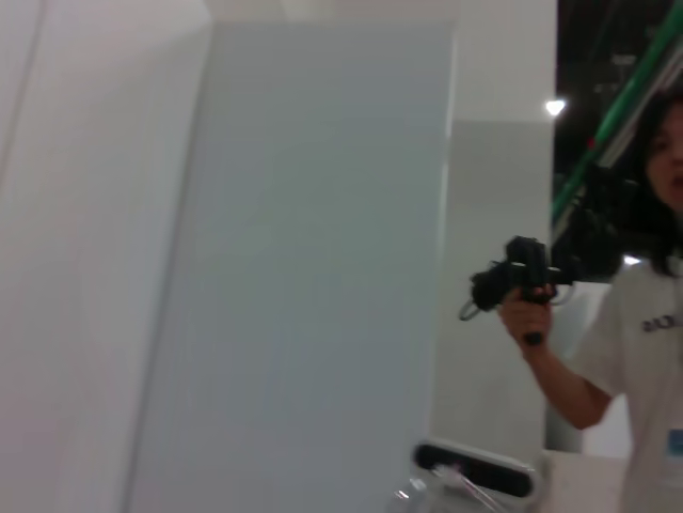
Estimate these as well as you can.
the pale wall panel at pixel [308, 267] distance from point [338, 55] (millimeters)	337
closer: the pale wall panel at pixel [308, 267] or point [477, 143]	pale wall panel at pixel [308, 267]
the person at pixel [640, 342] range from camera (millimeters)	1116
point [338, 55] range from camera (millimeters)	1001
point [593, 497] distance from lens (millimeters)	1813
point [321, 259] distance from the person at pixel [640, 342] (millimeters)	589
